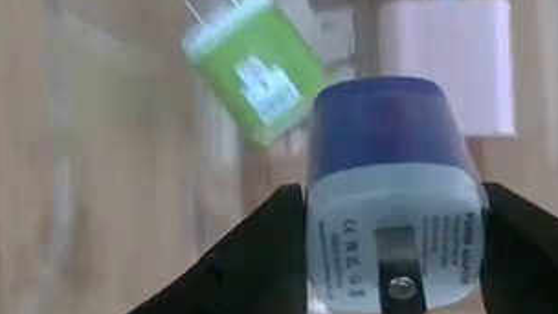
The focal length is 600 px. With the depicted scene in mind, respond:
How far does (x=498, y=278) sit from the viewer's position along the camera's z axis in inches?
3.56

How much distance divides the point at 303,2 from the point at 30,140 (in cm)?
11.1

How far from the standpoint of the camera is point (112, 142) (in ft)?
0.732

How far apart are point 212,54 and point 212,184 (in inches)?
2.34

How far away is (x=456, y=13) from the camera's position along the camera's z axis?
0.559 feet

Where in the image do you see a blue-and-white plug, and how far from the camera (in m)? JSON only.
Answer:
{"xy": [391, 206], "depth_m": 0.091}

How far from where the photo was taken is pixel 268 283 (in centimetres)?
7.1

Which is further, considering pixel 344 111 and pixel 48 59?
pixel 48 59

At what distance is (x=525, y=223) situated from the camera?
0.279ft

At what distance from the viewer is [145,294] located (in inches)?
8.80

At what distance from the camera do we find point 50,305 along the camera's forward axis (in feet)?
0.746

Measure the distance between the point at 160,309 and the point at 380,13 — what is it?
0.165 m

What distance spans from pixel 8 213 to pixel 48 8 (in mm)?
76

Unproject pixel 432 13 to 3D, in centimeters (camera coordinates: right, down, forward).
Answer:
(4.6, -4.2, 17.1)

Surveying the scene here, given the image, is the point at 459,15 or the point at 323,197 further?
the point at 459,15

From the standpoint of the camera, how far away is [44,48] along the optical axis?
225 mm

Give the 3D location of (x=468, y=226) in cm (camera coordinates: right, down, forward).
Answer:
(3.0, 1.1, 9.3)

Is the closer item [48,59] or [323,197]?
[323,197]
